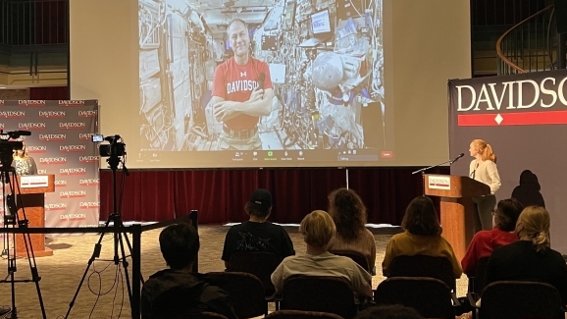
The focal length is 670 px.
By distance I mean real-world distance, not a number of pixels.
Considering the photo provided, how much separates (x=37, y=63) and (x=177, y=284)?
30.5ft

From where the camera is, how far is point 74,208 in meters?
9.54

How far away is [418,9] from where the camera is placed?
843cm

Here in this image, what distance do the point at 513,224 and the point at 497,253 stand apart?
2.22ft

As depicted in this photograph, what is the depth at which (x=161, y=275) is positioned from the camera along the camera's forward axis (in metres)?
3.11

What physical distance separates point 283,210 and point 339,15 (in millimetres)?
4245

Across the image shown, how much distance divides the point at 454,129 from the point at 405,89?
78 centimetres

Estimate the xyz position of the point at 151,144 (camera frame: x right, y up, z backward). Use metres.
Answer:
(-1.79, 0.20, -9.09)

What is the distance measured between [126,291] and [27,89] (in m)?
6.73

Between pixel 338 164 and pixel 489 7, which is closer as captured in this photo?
pixel 338 164

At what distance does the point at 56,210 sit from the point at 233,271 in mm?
5839

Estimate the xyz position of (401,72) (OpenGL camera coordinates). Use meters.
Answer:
(1.49, 1.10, -8.50)

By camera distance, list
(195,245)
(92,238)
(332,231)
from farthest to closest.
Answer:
(92,238)
(332,231)
(195,245)

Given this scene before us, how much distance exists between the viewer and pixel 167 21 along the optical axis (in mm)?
8961

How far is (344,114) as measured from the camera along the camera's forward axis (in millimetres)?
8598

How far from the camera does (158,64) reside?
29.6ft

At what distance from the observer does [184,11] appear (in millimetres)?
8905

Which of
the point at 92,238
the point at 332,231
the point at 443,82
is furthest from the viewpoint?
the point at 92,238

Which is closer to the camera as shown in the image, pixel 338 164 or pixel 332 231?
pixel 332 231

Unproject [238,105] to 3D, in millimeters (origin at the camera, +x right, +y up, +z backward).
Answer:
(-586, 709, -8789)

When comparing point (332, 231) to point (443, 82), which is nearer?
point (332, 231)

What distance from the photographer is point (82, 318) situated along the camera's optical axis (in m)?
5.64

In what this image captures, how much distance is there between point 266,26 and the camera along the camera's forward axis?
870 cm
